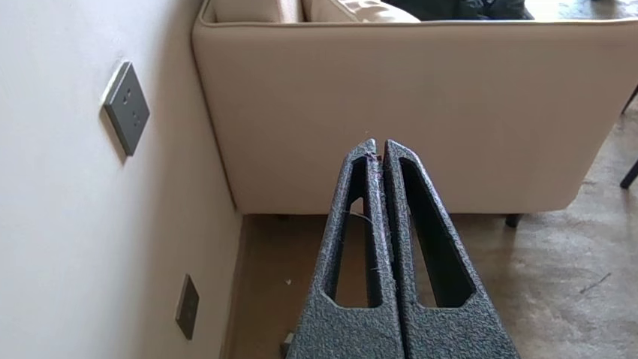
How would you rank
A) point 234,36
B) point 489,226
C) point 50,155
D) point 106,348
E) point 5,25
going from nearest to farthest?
point 5,25, point 50,155, point 106,348, point 234,36, point 489,226

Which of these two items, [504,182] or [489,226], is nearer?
[504,182]

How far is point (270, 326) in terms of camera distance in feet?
3.92

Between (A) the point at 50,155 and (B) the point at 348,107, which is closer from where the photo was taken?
(A) the point at 50,155

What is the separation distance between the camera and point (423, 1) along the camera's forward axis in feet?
3.99

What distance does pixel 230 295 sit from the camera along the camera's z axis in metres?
1.17

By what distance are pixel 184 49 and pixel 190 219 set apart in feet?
0.95

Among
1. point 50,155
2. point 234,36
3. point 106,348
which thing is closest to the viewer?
point 50,155

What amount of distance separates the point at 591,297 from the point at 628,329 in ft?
0.34

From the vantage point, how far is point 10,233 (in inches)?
15.38

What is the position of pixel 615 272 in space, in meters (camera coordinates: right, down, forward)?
(0.770, 0.242, 1.240)

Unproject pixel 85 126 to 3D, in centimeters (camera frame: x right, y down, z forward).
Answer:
(-23.8, -5.4, 51.0)

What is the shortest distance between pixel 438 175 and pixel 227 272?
1.740ft

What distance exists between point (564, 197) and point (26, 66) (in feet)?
3.69

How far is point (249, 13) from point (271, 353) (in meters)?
0.75

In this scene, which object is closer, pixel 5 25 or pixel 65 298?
pixel 5 25

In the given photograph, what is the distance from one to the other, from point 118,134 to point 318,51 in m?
0.41

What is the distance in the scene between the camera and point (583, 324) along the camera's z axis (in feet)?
3.78

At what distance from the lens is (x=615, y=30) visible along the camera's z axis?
0.83 metres

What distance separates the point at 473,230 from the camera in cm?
134.4

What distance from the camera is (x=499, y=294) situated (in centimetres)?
121.5

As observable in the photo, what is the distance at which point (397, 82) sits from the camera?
911 mm

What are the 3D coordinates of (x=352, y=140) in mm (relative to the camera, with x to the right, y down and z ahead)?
(69, -81, 1024)
